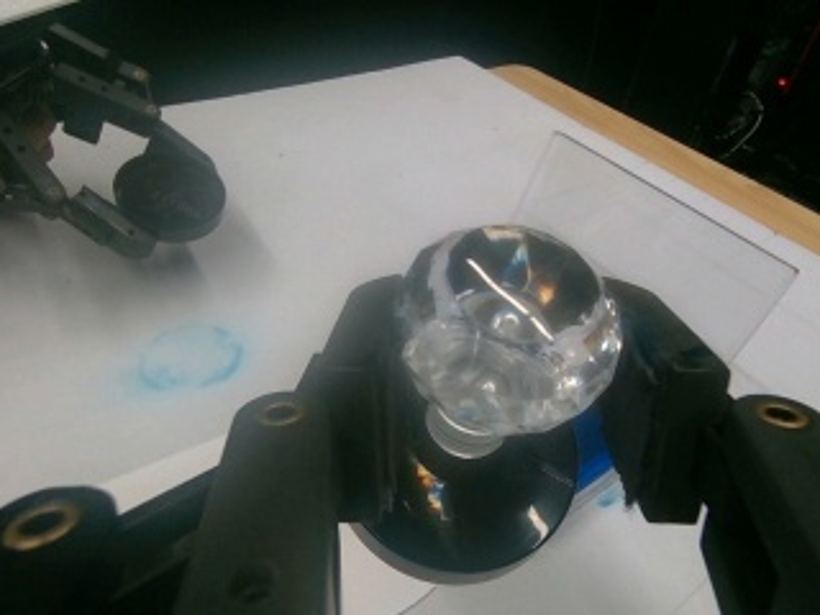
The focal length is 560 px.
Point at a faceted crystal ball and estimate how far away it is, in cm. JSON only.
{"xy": [508, 316], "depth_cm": 8.2}
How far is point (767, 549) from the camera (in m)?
0.061
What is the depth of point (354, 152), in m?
0.447
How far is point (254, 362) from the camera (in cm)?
27.9
